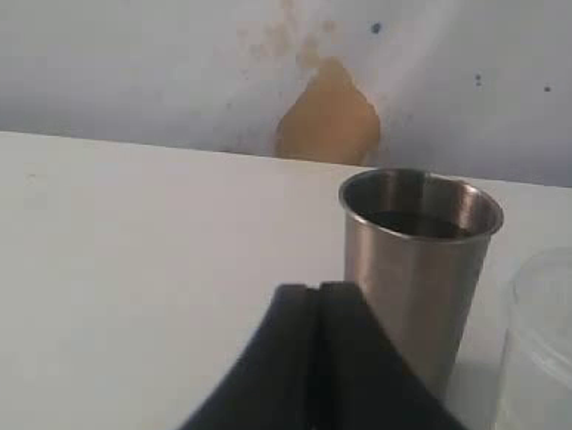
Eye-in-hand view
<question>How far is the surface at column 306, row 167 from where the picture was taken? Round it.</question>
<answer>That's 73 cm.</answer>
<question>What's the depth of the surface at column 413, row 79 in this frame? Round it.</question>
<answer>Somewhere near 72 cm.</answer>
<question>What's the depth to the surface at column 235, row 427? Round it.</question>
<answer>Depth: 8 cm.</answer>
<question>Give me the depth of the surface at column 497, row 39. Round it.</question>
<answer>69 cm.</answer>
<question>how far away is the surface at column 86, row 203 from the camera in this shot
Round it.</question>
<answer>It's roughly 62 cm from the lens.</answer>
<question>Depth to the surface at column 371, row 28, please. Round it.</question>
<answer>About 70 cm from the camera.</answer>
